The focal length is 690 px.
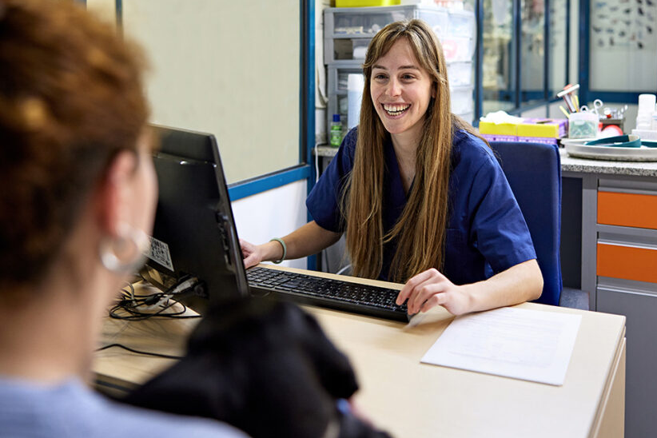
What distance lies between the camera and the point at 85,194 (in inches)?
18.8

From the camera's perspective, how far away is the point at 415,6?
296cm

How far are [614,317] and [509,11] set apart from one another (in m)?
4.37

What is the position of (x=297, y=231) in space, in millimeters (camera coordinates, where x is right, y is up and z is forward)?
(-88, -35, 1973)

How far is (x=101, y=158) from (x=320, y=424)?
26cm

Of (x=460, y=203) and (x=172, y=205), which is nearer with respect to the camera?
(x=172, y=205)

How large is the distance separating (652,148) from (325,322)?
1761 mm

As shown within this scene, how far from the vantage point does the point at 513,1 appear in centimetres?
539

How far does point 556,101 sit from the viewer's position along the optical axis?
23.5 ft

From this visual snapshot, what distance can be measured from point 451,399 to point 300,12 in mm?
2217

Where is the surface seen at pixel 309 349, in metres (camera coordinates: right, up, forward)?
(-0.02, -0.11, 0.59)

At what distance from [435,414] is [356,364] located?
0.68 feet

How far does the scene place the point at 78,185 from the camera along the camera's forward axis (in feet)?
1.53

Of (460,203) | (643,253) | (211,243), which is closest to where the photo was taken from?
(211,243)

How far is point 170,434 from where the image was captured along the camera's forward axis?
46cm

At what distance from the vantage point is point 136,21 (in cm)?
199

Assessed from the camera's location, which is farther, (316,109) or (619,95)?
(619,95)

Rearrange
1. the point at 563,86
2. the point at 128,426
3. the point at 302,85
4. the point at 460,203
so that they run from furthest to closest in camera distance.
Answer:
the point at 563,86 > the point at 302,85 > the point at 460,203 > the point at 128,426

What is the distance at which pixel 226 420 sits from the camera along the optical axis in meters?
0.53

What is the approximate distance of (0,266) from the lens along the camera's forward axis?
45 centimetres

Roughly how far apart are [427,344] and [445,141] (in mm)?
661

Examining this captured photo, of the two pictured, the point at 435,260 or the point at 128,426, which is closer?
the point at 128,426

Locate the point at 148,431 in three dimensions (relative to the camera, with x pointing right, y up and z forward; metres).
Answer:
(-0.12, -0.14, 0.46)
